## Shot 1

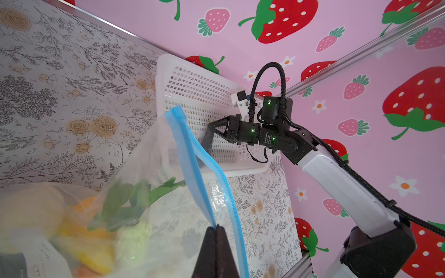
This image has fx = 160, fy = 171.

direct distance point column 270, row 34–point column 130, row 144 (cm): 52.6
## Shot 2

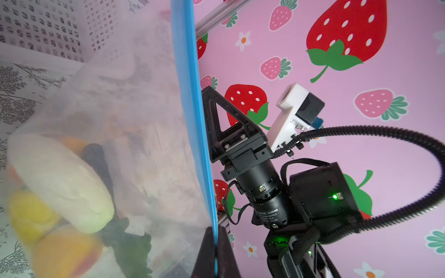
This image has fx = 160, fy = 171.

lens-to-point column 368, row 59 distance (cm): 39.4
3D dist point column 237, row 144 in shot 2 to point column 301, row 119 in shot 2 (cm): 9.2
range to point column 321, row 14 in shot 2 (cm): 43.6
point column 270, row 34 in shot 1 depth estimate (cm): 50.9
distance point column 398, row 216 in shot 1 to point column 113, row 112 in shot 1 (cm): 59.1
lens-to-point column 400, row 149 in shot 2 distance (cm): 38.4
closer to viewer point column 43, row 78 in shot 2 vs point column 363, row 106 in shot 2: point column 43, row 78 in shot 2
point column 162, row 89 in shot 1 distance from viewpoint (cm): 32.1
